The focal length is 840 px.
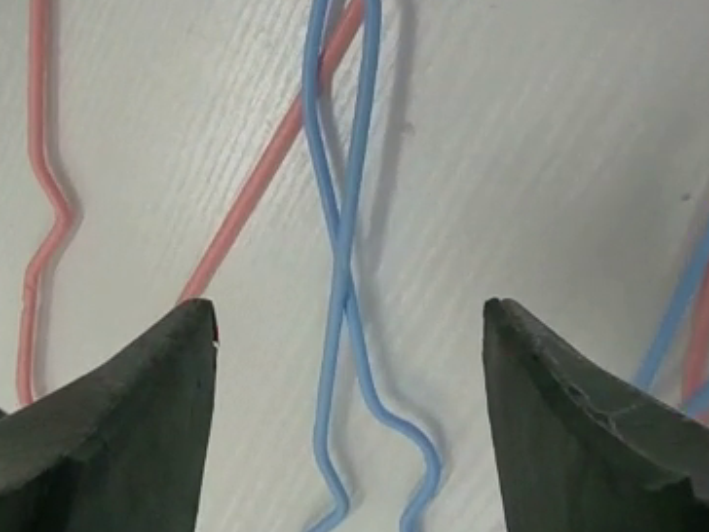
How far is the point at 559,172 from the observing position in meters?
0.208

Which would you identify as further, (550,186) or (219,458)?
(219,458)

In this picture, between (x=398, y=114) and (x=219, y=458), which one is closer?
(x=398, y=114)

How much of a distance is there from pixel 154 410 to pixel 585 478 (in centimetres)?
5.1

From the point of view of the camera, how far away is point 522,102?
206 millimetres

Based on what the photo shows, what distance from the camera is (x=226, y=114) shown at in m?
0.229

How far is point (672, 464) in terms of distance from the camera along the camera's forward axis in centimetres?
7.8

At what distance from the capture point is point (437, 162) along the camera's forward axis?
0.709ft

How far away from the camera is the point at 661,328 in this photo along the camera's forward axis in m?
0.212

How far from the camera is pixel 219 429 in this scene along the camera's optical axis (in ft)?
0.846

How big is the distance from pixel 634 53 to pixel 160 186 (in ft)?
0.434

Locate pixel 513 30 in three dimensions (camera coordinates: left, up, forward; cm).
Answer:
(-3.9, 5.7, 20.2)

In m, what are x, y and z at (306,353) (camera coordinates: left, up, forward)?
(0.013, -0.025, 0.242)

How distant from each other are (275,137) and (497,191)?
0.201 ft

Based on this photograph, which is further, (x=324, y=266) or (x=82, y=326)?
(x=82, y=326)

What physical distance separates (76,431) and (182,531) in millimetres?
39

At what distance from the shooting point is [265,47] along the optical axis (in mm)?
221

